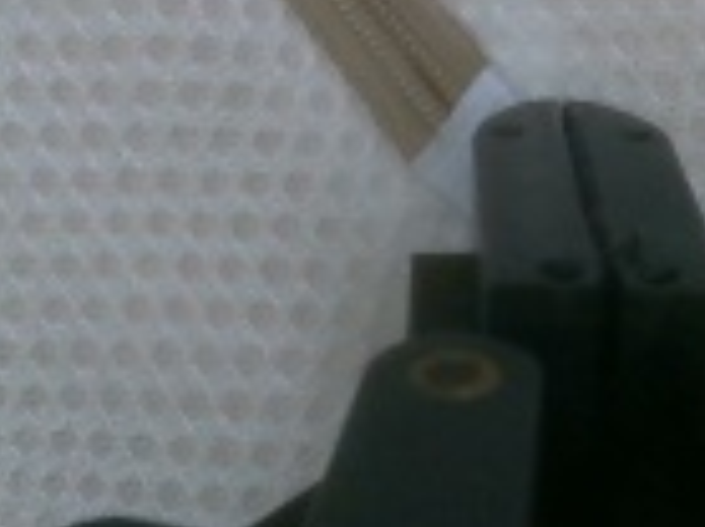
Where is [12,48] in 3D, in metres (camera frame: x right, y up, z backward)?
(-0.029, 0.019, -0.098)

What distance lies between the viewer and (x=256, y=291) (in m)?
0.096

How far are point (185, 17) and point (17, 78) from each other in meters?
0.016

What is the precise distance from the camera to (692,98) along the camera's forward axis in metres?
0.088

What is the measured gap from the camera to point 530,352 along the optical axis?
7.2cm

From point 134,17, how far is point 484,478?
2.14 inches

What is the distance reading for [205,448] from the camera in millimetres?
98

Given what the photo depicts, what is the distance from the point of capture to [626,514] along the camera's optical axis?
75 mm

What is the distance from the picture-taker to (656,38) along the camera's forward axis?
89mm

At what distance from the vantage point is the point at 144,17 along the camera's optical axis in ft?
0.311

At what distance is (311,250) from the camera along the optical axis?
0.095 m

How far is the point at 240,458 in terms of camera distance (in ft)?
0.322

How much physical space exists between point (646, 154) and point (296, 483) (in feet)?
0.136

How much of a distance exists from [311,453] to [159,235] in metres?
0.023

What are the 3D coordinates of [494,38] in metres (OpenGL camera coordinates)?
(0.012, 0.019, -0.091)

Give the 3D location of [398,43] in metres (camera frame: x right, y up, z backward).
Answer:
(0.004, 0.019, -0.095)
